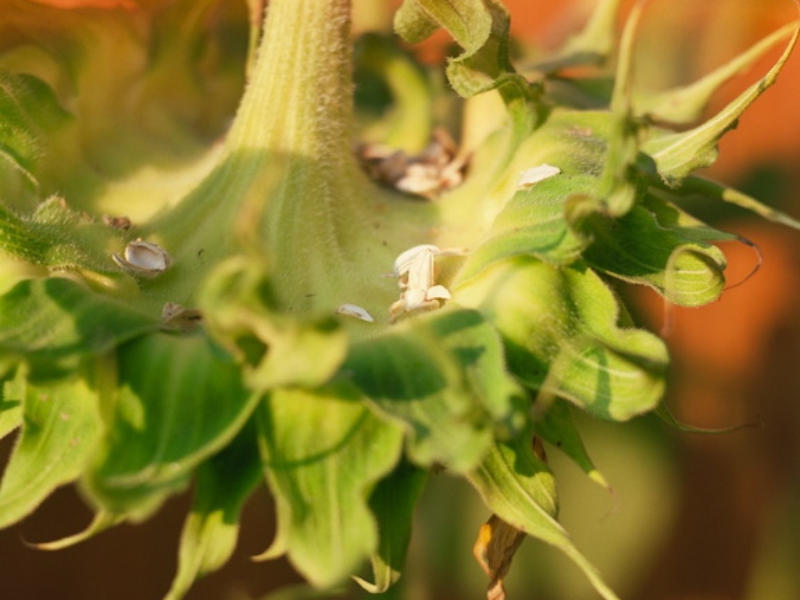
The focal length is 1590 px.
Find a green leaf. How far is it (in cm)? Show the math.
Pixel: (570, 335)
Edges: (481, 274), (659, 399)
Size in the image = √((659 − 481)² + (399 − 274)²) = 218 px
Physical size ≈ 4.0 cm
Distance from the camera = focal length × physical size ÷ size in the image = 1590 × 4.0 ÷ 218 = 29.2 cm
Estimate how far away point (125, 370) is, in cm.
28.3
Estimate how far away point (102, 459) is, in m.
0.27
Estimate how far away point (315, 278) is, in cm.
32.3
